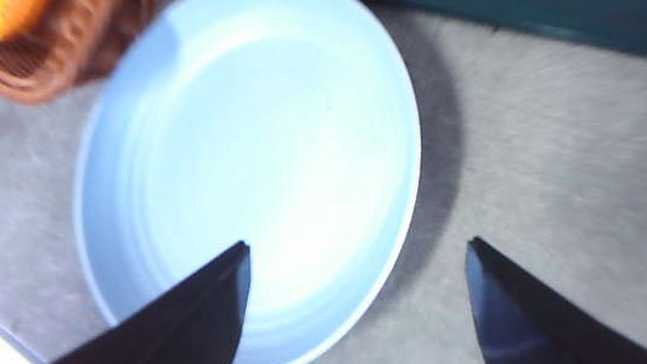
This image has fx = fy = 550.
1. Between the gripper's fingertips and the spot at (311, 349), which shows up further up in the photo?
The gripper's fingertips
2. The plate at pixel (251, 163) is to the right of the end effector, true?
No
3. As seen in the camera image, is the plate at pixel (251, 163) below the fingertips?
No
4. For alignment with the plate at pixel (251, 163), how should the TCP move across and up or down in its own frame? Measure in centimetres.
5.7 left; 5.3 down
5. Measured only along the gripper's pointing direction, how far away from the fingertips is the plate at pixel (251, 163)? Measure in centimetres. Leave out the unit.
16.1
